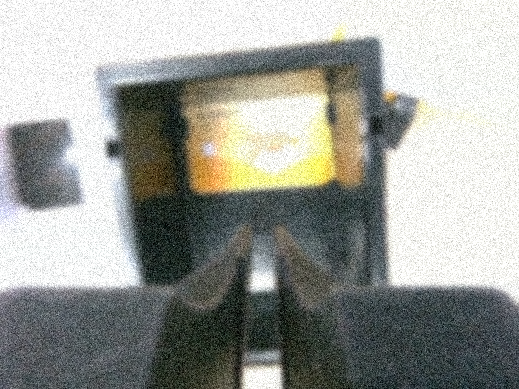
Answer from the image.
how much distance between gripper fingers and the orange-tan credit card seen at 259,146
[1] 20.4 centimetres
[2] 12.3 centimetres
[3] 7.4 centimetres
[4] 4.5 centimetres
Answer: [3] 7.4 centimetres
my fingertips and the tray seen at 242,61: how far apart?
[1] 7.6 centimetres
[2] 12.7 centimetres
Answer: [1] 7.6 centimetres
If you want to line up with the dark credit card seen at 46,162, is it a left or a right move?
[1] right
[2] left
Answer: [2] left
